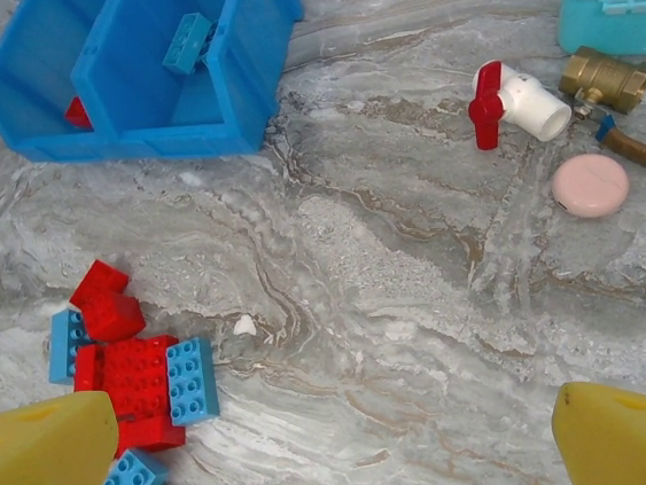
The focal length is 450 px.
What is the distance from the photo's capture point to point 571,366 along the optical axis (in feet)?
0.96

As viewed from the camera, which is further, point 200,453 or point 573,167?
point 200,453

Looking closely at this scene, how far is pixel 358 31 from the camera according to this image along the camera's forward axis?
1.567 feet

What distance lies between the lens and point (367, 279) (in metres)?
0.37

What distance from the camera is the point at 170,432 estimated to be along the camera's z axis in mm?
349

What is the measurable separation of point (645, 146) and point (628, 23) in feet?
0.32

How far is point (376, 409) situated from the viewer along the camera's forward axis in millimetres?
324

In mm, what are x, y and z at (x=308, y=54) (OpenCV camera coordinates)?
(-16, -207, 489)

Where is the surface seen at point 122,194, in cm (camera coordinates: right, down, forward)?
(-22.3, -5.3, 49.8)

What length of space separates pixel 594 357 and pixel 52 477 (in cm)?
31.5

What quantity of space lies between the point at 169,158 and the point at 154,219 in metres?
0.07

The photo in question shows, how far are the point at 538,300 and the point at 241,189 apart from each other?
284 millimetres

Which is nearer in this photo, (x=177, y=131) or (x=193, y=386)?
(x=193, y=386)

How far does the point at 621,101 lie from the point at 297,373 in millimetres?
323

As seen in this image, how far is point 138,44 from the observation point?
1.520 feet

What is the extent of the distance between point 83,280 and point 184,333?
11.7 cm

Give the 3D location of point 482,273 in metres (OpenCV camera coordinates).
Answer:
(0.121, 0.023, 0.337)

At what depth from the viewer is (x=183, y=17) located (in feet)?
1.65

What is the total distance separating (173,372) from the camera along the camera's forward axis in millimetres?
364

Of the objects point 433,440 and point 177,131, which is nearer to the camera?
point 433,440

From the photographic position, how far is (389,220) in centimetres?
38.0

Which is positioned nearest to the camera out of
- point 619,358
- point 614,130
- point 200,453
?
point 619,358

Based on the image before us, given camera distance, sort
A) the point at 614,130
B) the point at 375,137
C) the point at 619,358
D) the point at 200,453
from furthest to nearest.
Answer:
the point at 375,137
the point at 200,453
the point at 614,130
the point at 619,358
